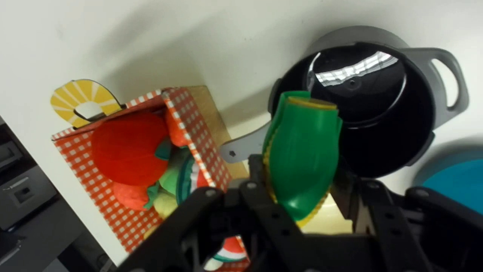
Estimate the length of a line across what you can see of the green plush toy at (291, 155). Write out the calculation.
Actual span ≈ 3.8 cm
Opposite edges: (263, 146), (335, 169)
Span in the image = √((335 − 263)² + (169 − 146)²) = 76 px
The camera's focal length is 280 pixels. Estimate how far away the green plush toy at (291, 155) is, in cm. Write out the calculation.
Distance = focal length × actual span ÷ span in the image = 280 × 3.8 ÷ 76 = 14.0 cm
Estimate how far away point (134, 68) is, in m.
0.352
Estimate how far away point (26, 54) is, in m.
0.402
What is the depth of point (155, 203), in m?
0.359
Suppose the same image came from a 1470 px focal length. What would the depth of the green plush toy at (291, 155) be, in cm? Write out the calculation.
Distance = focal length × actual span ÷ span in the image = 1470 × 3.8 ÷ 76 = 73.5 cm
